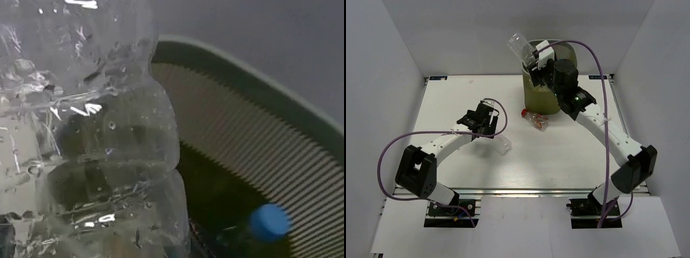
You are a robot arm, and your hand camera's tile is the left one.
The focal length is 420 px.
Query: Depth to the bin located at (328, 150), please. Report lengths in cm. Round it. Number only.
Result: 39
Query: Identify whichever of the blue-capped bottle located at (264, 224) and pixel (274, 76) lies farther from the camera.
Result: pixel (274, 76)
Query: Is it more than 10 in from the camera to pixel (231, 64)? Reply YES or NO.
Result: YES
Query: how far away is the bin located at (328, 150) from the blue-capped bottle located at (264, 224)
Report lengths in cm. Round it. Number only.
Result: 9
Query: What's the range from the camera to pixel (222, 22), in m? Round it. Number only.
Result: 0.47
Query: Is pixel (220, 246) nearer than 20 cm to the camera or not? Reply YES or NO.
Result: YES
